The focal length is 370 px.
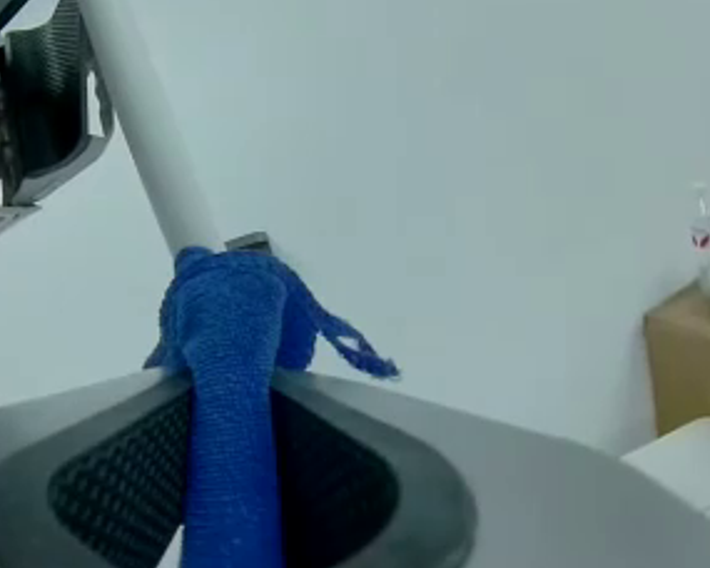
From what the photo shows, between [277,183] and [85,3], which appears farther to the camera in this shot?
[277,183]

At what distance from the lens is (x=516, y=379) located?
33.45 inches

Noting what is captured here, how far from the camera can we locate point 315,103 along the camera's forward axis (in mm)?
793

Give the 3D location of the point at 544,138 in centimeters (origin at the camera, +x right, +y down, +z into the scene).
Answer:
(43.1, -29.4, 78.9)

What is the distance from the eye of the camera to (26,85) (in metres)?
0.131

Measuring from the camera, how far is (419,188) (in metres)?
0.807

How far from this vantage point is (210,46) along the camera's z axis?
30.85 inches

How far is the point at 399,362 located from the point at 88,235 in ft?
2.806

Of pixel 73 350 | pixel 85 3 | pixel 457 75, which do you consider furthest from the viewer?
pixel 73 350

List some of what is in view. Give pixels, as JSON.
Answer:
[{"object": "cloth", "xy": [225, 307]}, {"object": "toilet brush", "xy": [128, 68]}]

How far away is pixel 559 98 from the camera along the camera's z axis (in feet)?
2.551

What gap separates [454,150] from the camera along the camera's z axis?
797 millimetres

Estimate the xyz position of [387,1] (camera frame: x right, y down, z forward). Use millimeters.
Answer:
(118, -664, 762)

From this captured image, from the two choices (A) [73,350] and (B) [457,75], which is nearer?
(B) [457,75]

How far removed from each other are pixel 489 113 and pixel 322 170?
1.292 feet

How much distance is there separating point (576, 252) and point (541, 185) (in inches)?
6.36

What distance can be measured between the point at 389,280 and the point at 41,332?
1001 millimetres

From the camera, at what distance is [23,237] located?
85.7cm
